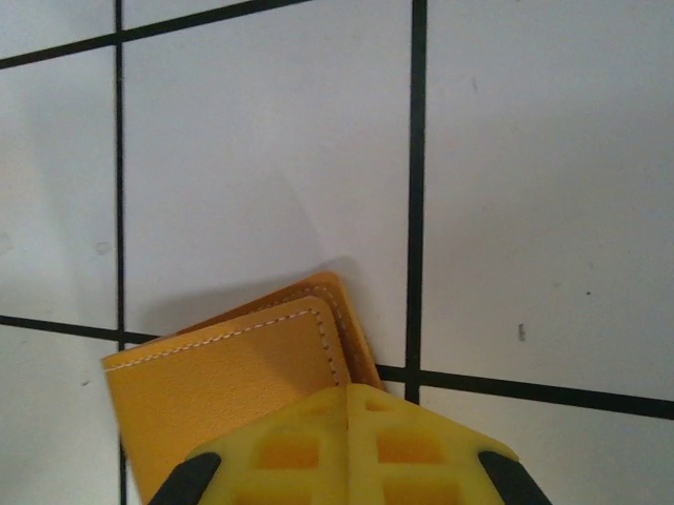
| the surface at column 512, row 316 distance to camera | 9cm |
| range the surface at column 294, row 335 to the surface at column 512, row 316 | 5cm |
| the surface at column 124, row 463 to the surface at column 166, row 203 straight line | 9cm |
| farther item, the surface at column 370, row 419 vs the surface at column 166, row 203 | The surface at column 166, row 203 |
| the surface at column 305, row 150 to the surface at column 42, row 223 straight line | 11cm |
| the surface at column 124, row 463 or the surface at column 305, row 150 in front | The surface at column 305, row 150 |
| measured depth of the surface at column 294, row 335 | 10cm |
